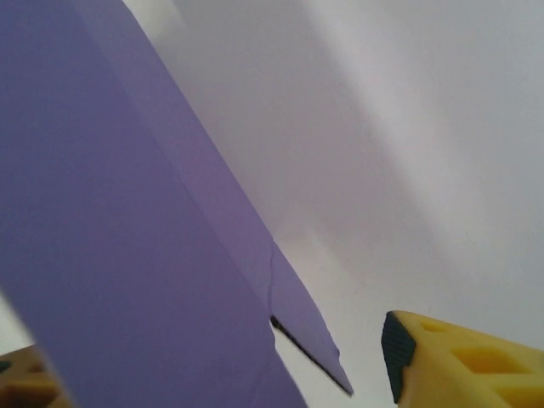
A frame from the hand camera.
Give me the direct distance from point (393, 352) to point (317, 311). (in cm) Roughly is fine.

Approximately 13 centimetres

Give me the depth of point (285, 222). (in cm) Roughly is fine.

Approximately 22 centimetres

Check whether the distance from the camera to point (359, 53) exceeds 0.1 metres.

Yes

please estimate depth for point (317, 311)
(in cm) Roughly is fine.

Approximately 21 centimetres

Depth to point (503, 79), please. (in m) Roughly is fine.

Approximately 0.24 metres

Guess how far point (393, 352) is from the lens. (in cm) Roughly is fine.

Approximately 9 centimetres

